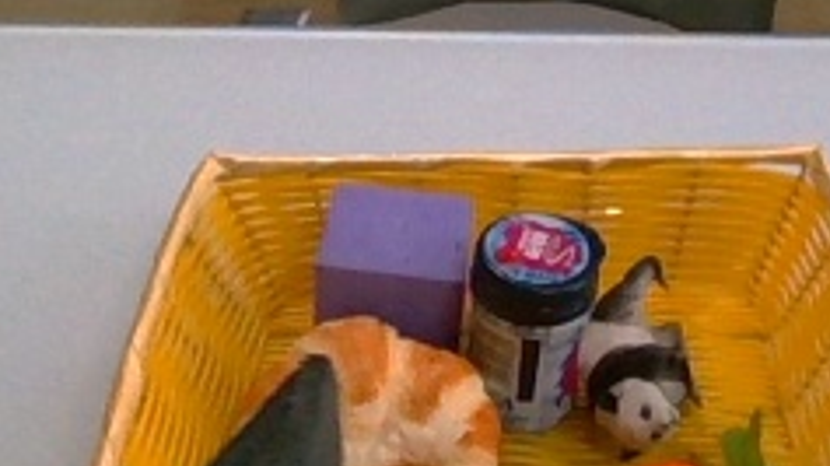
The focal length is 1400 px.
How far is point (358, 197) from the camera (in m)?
0.57
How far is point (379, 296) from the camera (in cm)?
53.6
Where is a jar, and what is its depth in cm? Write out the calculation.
Position in the image: (534, 278)
Edge pixels: (515, 429), (542, 213)
Span in pixels = sqrt((542 - 515)^2 + (429 - 213)^2) = 218 px
Real span ≈ 8.5 cm
Distance = focal length * real span / span in pixels = 1400 * 8.5 / 218 = 54.6 cm
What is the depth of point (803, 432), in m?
0.54
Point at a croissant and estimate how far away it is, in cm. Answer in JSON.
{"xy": [415, 401], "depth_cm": 50.6}
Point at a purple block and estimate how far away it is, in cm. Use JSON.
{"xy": [393, 250], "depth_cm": 54.2}
